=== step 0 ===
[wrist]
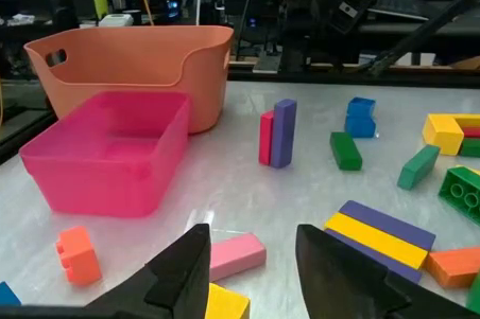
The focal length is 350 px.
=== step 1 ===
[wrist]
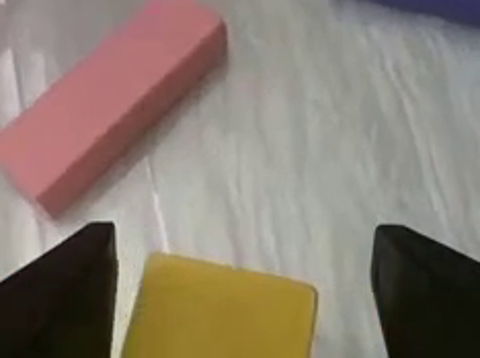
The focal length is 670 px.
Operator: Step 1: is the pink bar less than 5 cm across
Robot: Yep
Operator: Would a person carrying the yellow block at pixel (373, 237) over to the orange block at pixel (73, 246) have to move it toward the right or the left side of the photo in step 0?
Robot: Left
